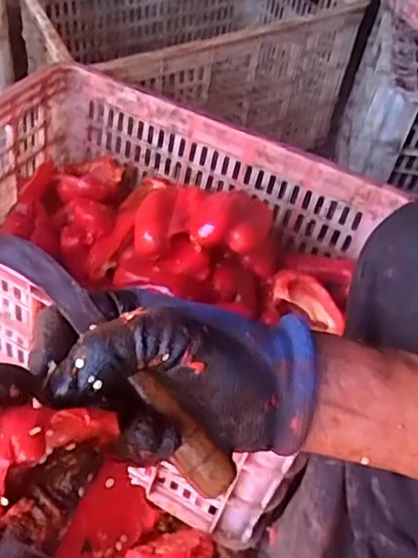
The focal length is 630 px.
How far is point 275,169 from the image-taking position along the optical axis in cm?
79.4

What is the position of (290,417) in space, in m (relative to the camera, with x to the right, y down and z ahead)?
(0.040, 0.069, 0.325)

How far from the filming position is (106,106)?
2.813 ft

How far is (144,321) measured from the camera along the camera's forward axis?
0.29 meters

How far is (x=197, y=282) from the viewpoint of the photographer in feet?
2.31

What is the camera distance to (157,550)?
67.6 cm

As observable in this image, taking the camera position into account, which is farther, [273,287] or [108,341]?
[273,287]

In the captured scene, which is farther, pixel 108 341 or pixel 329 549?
pixel 329 549

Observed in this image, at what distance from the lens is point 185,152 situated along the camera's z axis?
0.84 m

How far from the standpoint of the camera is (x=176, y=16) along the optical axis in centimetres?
128.3

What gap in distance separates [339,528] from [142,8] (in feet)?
3.40

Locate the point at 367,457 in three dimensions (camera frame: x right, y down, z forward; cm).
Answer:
(8.1, 9.2, 34.2)

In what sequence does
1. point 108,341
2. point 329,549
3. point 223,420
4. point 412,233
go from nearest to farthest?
1. point 108,341
2. point 223,420
3. point 412,233
4. point 329,549

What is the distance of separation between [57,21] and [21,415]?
1.07m

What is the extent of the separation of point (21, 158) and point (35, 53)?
32.4 centimetres

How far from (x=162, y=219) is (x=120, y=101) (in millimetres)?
220

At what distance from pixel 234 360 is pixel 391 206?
0.50 meters

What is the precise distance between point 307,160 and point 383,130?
222mm

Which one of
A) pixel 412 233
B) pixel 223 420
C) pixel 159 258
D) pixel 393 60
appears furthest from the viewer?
pixel 393 60

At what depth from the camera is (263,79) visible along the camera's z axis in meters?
1.06

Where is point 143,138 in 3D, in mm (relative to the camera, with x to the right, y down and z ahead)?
(-92, -195, 857)

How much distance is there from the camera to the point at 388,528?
0.51 meters
